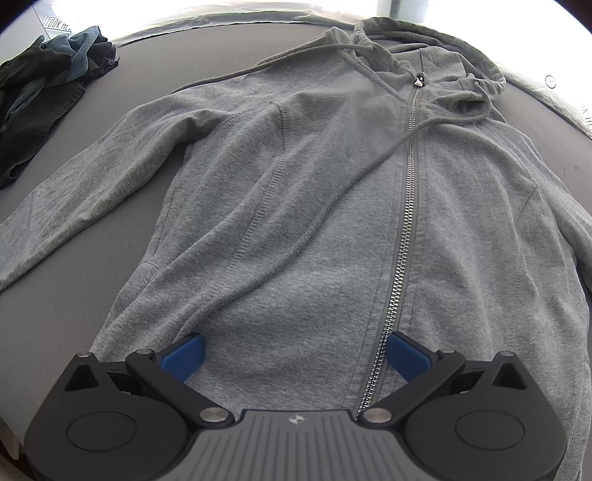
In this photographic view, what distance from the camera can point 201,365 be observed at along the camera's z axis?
13.9 cm

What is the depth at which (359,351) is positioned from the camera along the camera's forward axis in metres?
0.143

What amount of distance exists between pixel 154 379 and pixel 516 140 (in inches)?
14.21

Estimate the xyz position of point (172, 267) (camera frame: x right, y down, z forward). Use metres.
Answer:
(-0.072, -0.002, 0.151)

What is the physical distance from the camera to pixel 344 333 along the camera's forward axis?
0.145 m

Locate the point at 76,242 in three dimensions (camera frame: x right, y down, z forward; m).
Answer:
(-0.192, -0.025, 0.186)

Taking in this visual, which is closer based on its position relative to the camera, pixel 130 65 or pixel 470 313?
pixel 470 313

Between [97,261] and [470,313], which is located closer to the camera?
[470,313]

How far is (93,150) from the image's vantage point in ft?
0.763

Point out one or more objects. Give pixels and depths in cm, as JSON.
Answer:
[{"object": "grey zip-up hoodie", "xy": [315, 207], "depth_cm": 17.4}, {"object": "zipper", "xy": [405, 222], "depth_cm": 17.2}]

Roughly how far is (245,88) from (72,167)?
21.6 centimetres

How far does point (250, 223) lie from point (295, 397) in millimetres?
105

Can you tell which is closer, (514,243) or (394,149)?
(514,243)

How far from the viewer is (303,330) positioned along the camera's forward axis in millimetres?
144

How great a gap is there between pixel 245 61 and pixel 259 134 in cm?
20.1

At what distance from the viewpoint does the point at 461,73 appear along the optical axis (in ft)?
0.799

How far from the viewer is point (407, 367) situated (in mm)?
110

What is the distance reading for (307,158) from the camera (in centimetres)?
18.6
